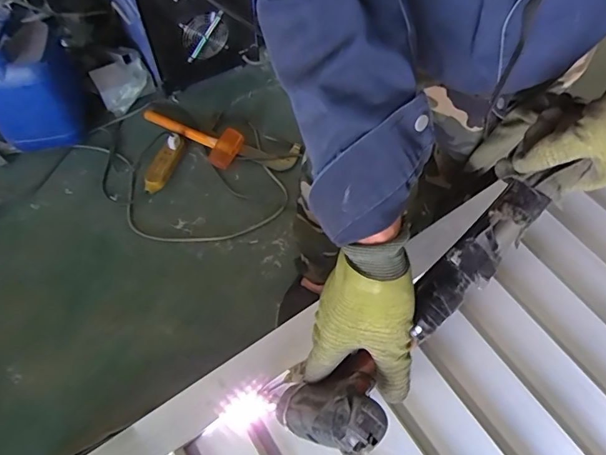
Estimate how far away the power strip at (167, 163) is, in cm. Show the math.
Edge pixels: (181, 137), (146, 191)
Actual size ≈ 18.0 cm
Size in pixels = sqrt((181 - 146)^2 + (191 - 137)^2) = 64 px
Focal length ≈ 440 px
Distance from the camera = focal length * actual size / size in pixels = 440 * 18.0 / 64 = 123.8 cm
